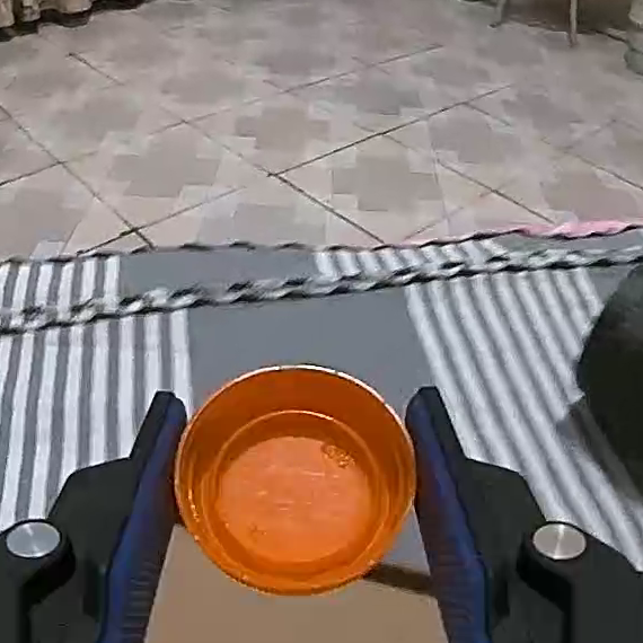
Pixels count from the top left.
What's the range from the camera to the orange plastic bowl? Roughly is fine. about 108 mm
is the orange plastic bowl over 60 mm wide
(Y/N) N
